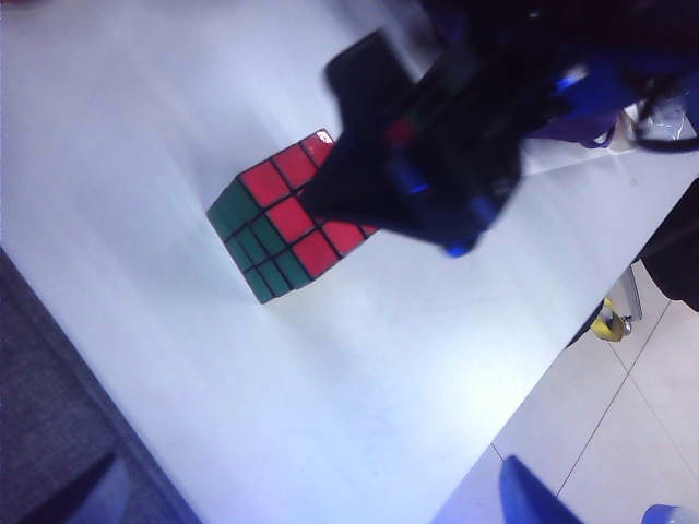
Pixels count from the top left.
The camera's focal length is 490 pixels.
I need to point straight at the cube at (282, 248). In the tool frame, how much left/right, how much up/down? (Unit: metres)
Left by 0.03 metres and down by 0.02 metres
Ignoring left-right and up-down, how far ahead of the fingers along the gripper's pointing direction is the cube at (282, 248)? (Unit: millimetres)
About 132 millimetres
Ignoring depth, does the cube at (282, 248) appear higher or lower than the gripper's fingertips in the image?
Higher
